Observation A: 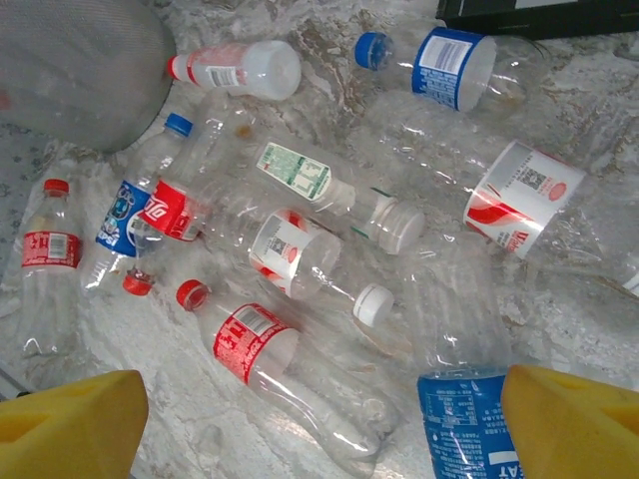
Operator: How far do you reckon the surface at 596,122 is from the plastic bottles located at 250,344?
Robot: approximately 0.317 m
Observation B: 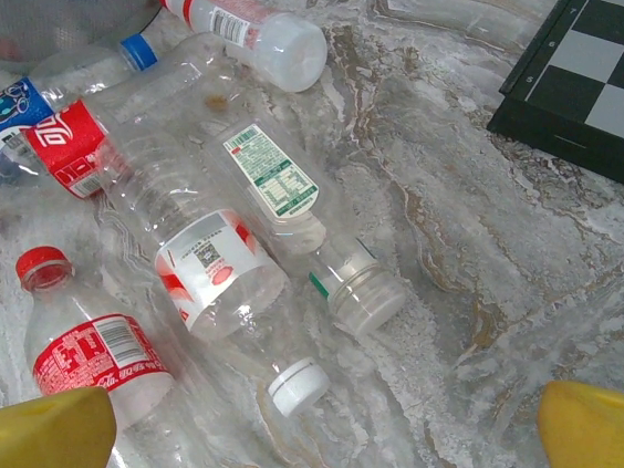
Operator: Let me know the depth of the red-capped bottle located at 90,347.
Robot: approximately 0.237 m
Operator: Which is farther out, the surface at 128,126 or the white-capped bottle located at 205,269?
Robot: the surface at 128,126
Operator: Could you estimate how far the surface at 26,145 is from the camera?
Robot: approximately 0.312 m
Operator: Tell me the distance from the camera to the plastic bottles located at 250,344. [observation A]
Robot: approximately 0.320 m
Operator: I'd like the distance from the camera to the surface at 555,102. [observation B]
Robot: approximately 0.290 m
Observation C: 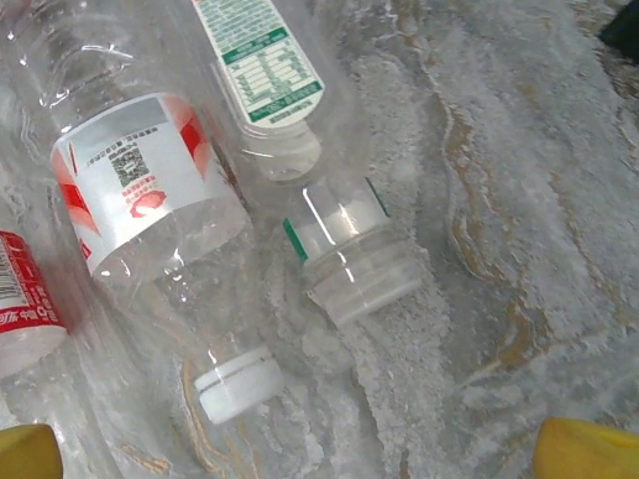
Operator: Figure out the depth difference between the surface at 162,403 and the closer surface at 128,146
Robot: approximately 0.037 m
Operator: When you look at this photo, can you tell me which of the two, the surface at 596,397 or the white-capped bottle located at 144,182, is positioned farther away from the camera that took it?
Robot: the surface at 596,397
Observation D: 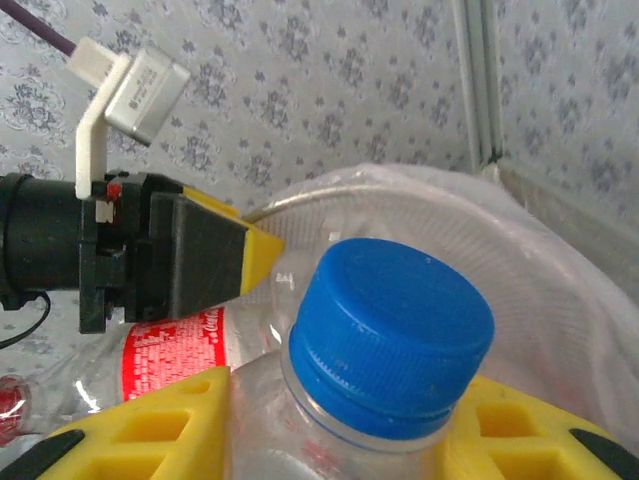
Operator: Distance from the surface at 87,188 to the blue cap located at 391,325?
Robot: approximately 0.170 m
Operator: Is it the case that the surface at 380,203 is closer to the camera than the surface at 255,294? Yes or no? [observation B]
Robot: no
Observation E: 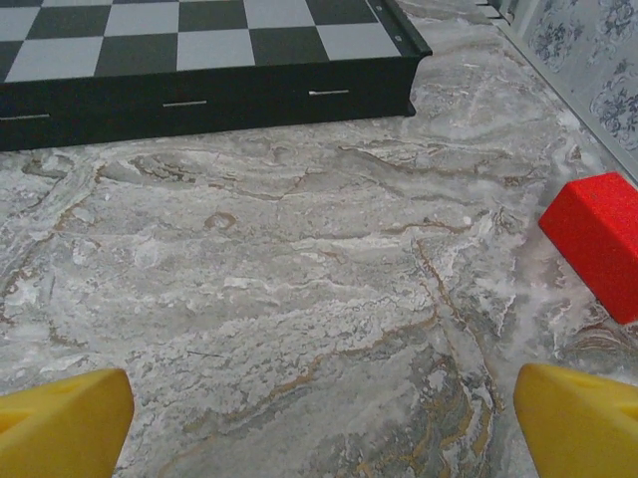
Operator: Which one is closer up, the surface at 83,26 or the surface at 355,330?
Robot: the surface at 355,330
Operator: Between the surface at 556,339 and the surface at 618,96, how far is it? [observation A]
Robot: approximately 0.183 m
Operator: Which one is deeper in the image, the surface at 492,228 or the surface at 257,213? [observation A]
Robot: the surface at 257,213
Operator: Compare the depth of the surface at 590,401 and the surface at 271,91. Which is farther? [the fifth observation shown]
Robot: the surface at 271,91
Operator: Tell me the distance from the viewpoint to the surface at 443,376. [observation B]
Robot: approximately 0.260 m
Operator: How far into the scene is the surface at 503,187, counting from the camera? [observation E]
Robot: approximately 0.214 m
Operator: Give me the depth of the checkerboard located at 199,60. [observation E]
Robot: approximately 0.202 m
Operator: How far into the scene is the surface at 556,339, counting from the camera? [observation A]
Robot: approximately 0.274 m
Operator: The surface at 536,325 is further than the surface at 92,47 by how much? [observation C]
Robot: approximately 0.032 m
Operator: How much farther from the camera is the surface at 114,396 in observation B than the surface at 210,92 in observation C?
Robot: 0.036 m
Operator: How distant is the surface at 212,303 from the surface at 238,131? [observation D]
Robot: approximately 0.356 m
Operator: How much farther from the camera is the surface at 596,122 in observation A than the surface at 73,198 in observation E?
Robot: 0.092 m
